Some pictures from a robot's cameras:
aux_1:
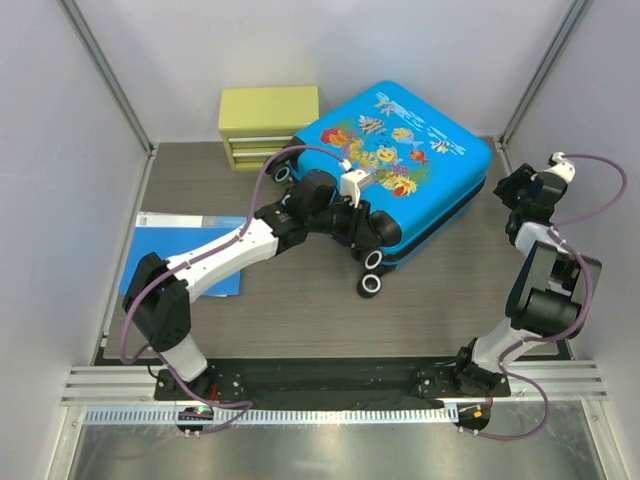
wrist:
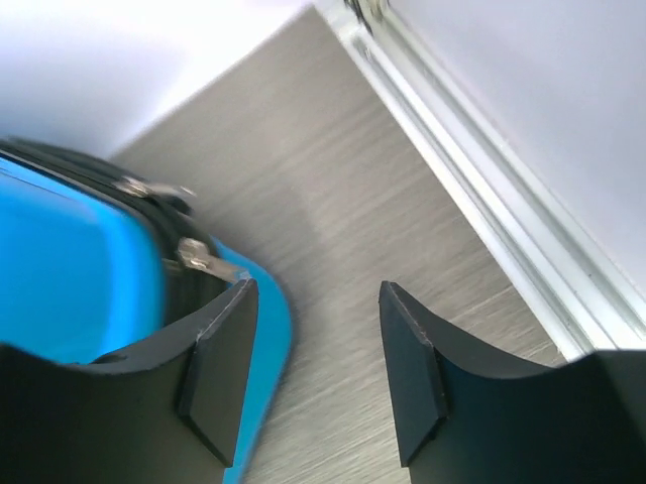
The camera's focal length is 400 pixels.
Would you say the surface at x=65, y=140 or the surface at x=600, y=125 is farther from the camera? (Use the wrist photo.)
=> the surface at x=65, y=140
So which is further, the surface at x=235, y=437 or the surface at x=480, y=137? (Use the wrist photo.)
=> the surface at x=480, y=137
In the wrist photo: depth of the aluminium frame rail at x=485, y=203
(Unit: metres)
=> 0.270 meters
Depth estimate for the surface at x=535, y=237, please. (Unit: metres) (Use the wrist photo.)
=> 0.258 meters
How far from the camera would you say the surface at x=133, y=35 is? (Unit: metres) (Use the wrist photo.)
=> 0.350 meters
